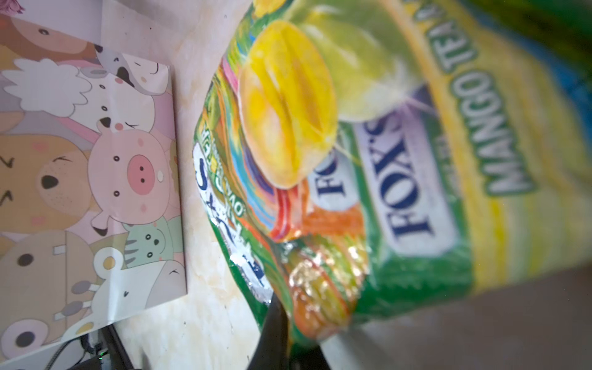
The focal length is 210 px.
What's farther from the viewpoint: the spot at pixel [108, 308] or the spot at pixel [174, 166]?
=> spot at pixel [174, 166]
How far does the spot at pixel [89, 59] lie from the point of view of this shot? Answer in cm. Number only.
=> 15.5
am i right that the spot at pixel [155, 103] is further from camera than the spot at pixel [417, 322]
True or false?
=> True
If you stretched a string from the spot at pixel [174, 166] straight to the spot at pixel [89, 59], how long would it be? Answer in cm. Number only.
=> 9.2
